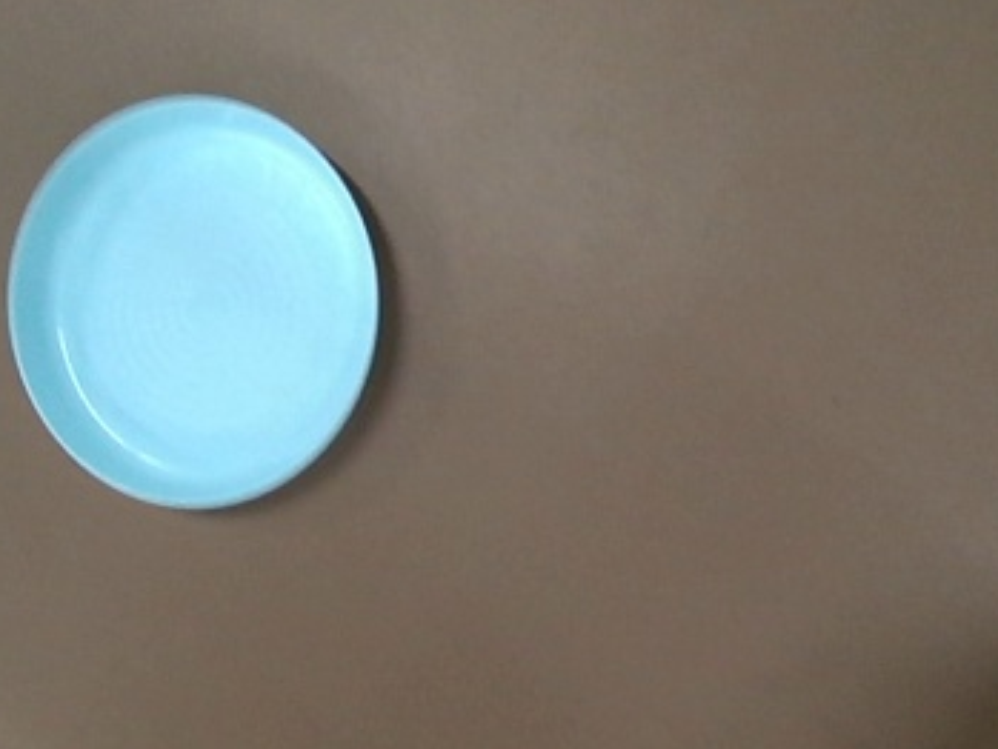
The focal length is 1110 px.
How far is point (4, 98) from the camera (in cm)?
54.1
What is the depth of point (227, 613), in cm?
53.2
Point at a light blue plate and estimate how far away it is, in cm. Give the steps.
Position in the image: (195, 304)
Opposite edges: (194, 98), (194, 507)
Size in the image = 507 - 98 = 409 px
Actual size ≈ 18.7 cm
Depth = focal length · actual size / size in the image = 1110 · 18.7 / 409 = 50.8 cm
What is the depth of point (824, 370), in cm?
46.7
